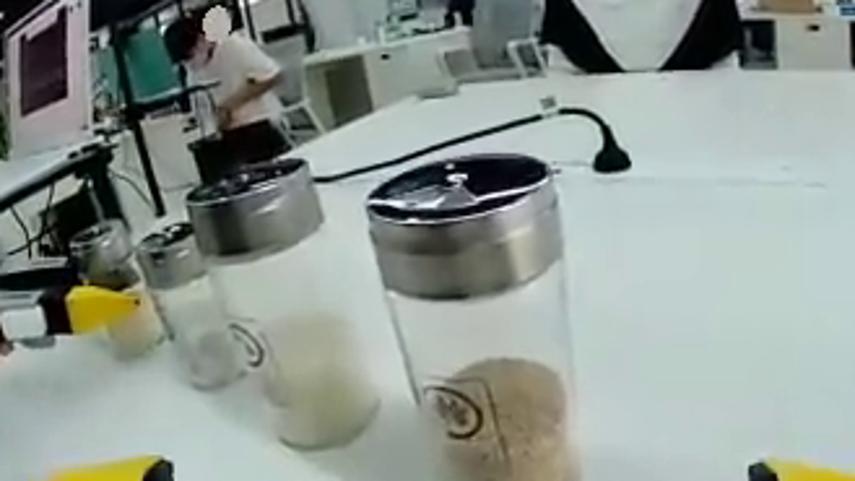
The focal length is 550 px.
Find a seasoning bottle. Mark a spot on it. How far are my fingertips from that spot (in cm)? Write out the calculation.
Where the fingertips would meet: pixel (505, 448), depth ≈ 12.8 cm
Seasoning bottle: pixel (469, 230), depth ≈ 13.5 cm
Forward = object depth - fingertip depth = 13.5 - 12.8 = 0.7 cm
Right of the fingertips ≈ -0.9 cm
Down from the fingertips ≈ -5.4 cm
Distance = √(forward² + right² + down²) = √(0.7² + (-0.9)² + (-5.4)²) = 5.5 cm
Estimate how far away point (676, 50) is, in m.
1.095
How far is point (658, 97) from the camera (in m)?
0.770
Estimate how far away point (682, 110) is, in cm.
67.9
